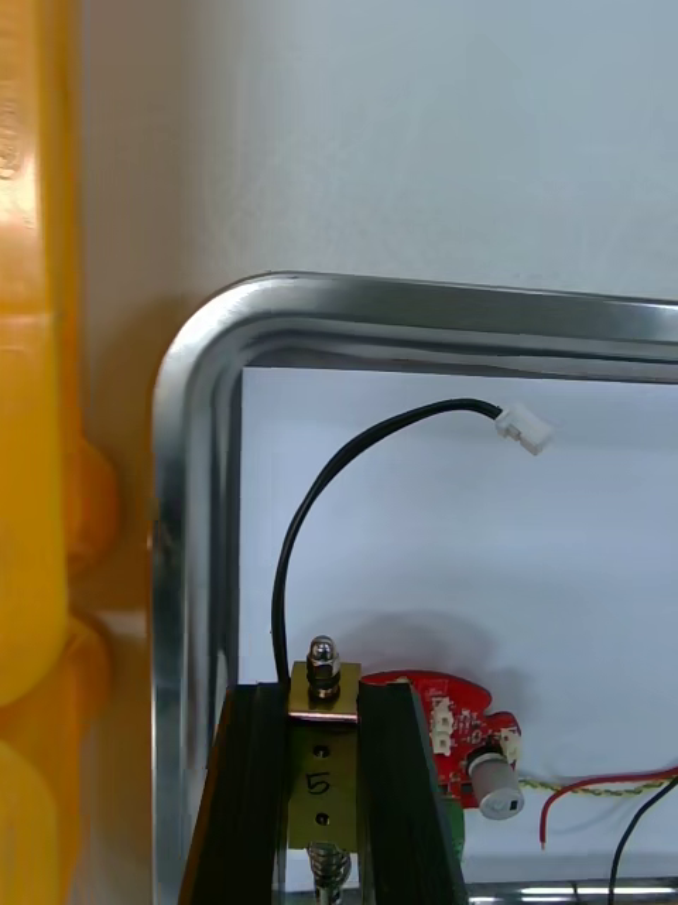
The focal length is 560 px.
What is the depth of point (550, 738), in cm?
21.9
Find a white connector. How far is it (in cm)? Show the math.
Location: (530, 431)
Opposite edges: (515, 439), (534, 414)
Size in pixels = √((534 - 515)² + (439 - 414)²) = 31 px
Actual size ≈ 1.1 cm
Distance = focal length · actual size / size in pixels = 560 · 1.1 / 31 = 19.9 cm
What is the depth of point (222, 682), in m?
0.197
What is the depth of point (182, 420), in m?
0.153
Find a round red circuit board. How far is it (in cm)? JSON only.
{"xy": [455, 714], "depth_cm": 19.8}
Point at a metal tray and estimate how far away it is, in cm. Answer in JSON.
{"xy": [197, 406], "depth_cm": 15.6}
